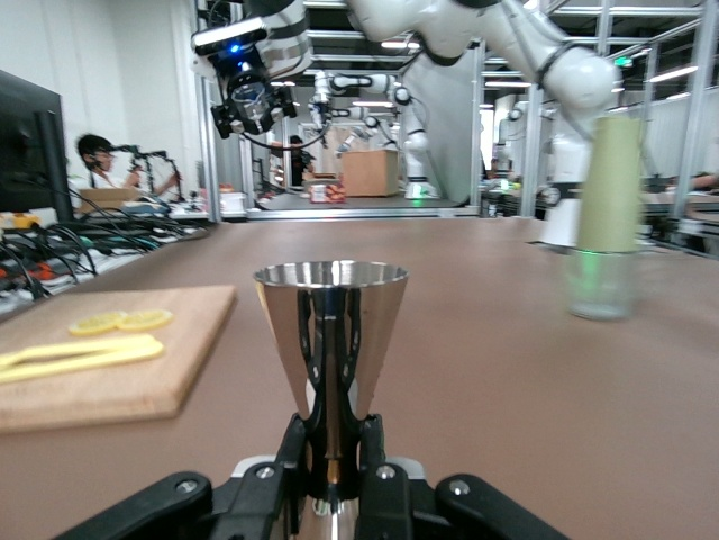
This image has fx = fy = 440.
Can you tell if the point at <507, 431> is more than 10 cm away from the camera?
Yes.
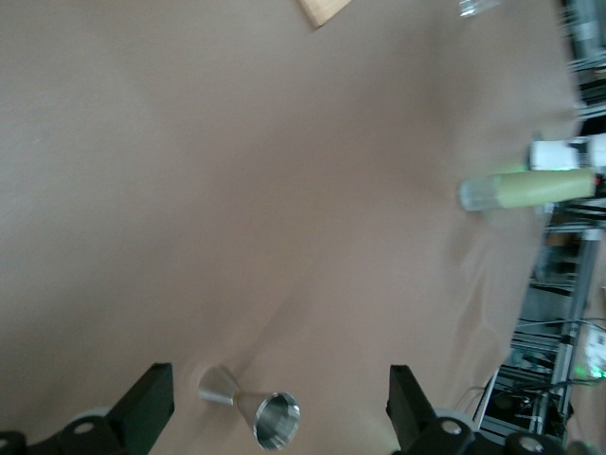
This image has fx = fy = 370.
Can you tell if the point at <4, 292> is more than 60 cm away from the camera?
No.
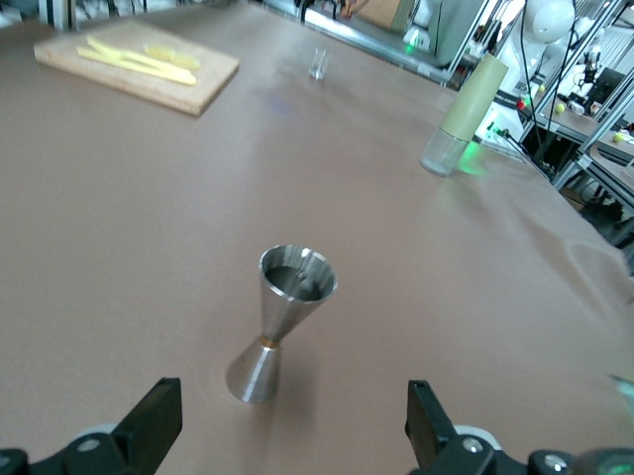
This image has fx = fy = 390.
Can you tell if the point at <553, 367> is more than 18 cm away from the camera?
Yes.
